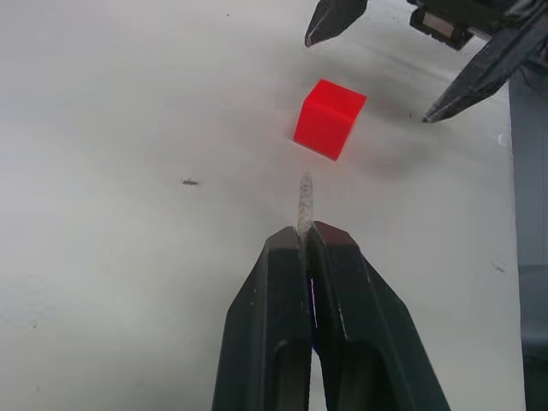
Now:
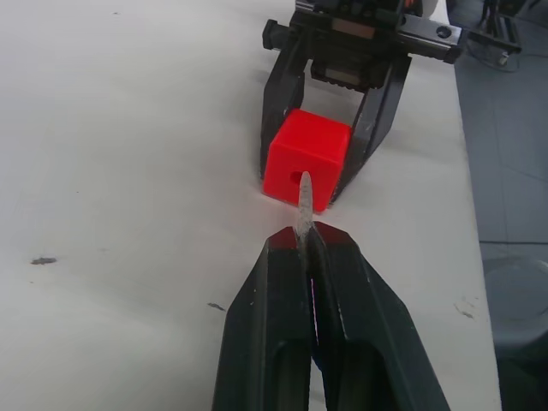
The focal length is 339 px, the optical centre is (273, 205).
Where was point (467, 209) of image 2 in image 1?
[511, 215]
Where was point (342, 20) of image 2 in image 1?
moved
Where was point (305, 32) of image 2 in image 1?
moved
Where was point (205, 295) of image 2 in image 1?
hidden
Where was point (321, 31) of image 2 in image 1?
moved
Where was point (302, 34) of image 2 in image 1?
moved
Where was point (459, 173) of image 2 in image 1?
[507, 184]
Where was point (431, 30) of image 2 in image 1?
moved
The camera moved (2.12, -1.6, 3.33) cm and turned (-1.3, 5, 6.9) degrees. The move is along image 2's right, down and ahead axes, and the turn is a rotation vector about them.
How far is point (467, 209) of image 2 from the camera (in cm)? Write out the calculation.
In image 1: (511, 215)
Lens distortion: small
Without the rotation = (511, 215) rotated by (1.3, -5, -6.9) degrees = (469, 182)
Parallax in y = 182 - 209 = -27 px
Pixels from centre = 182 - 205 = -23 px
Depth = (focal length * move down - pixels from centre * move ahead) / parallax = (339 * (-1.6) - (-23) * 3.33) / (-27) = (-542.4 - (-76.59)) / (-27) = -465.81 / (-27) = 17.3 cm
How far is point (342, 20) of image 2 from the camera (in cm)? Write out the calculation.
In image 1: it moved, so can't triangulate
Depth by eye: about 14.7 cm
